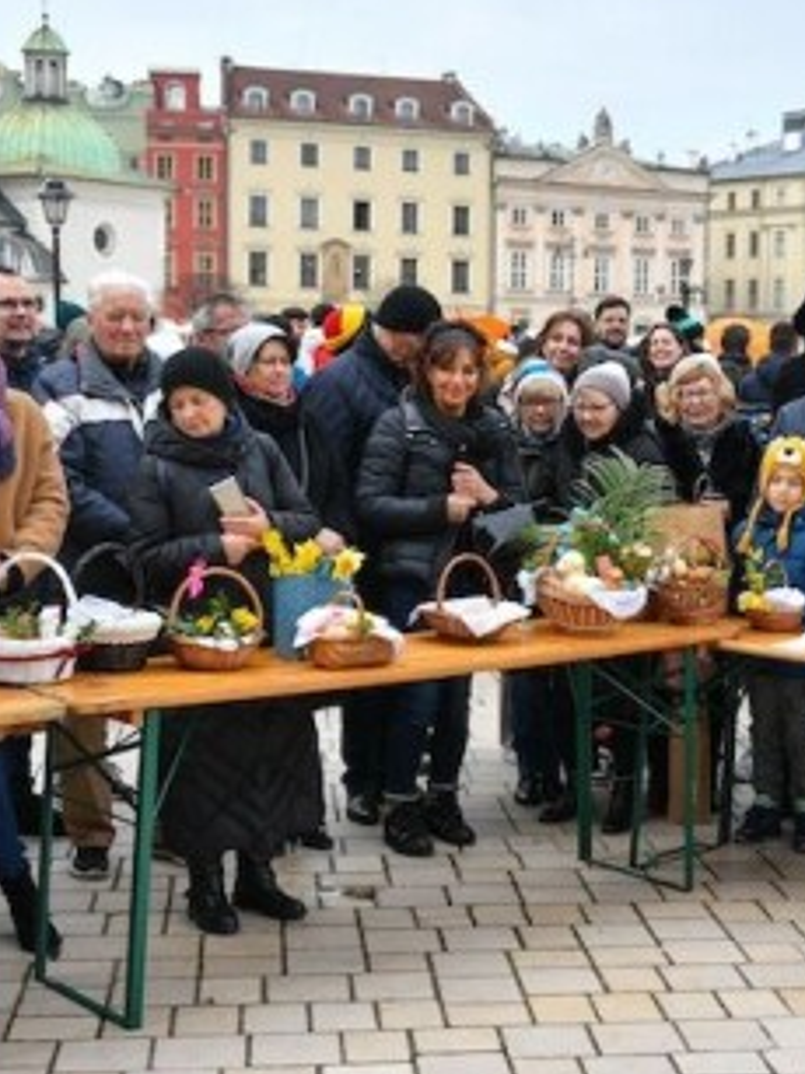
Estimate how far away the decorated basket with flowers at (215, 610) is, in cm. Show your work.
Endpoints: (202, 562), (202, 670)
True span ≈ 32.0 cm
Apparent span = 670 - 562 = 108 px
Focal length ≈ 1860 px
Distance = focal length · true span / apparent span = 1860 · 32.0 / 108 = 551.1 cm
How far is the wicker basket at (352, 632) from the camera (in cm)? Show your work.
Endpoints: (306, 645), (399, 645)
True span ≈ 28.2 cm
Apparent span = 399 - 306 = 93 px
Distance = focal length · true span / apparent span = 1860 · 28.2 / 93 = 564.0 cm
